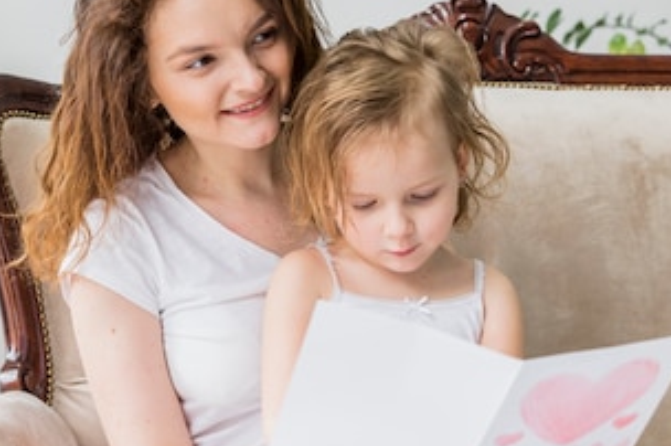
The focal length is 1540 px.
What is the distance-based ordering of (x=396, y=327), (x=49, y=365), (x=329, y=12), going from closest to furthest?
(x=396, y=327) → (x=49, y=365) → (x=329, y=12)

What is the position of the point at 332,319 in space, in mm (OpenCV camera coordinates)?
(-3, 74, 1198)

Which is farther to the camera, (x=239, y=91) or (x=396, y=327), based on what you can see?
(x=239, y=91)

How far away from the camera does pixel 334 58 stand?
1608 mm

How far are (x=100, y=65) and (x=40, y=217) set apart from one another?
18 centimetres

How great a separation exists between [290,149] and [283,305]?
6.7 inches

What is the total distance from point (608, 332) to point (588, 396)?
800 mm

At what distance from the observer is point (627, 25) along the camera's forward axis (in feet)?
11.7

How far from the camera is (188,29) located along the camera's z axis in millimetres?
1592

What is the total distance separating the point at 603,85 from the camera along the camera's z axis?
221 cm

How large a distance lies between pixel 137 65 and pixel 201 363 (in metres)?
0.33

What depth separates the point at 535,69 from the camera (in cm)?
219

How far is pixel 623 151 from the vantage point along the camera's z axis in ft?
6.95

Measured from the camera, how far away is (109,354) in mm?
1563

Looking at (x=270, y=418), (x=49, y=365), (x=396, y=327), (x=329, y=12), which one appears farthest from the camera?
(x=329, y=12)

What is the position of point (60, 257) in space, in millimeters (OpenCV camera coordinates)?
(-293, 36, 1628)

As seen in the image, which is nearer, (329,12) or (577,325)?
(577,325)

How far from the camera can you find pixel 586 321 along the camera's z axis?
6.70 feet

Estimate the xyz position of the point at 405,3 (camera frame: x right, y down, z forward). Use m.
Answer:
(0.17, -0.55, 3.91)

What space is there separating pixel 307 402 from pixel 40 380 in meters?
0.70

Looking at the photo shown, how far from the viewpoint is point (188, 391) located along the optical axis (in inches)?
63.1

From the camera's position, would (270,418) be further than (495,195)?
No

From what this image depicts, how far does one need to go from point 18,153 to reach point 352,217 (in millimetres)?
541
